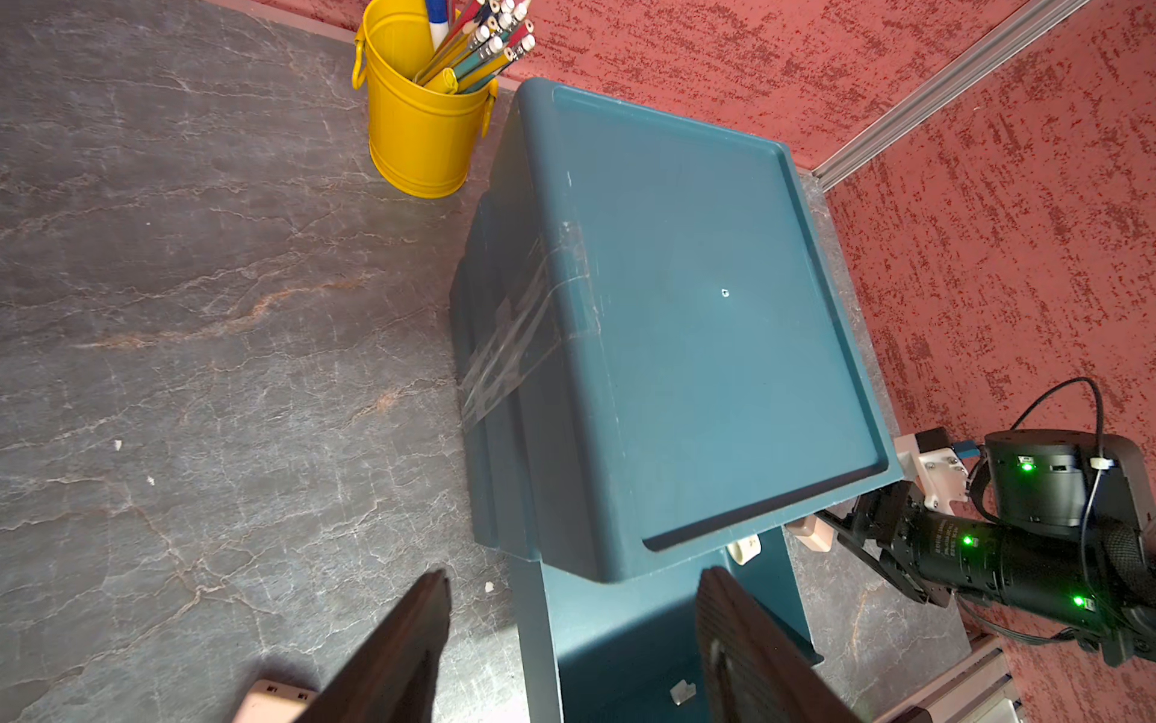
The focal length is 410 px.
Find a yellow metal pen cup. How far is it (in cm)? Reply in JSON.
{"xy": [423, 124], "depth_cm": 32.1}
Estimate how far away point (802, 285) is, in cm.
23.6
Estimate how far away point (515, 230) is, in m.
0.20
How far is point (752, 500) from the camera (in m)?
0.17
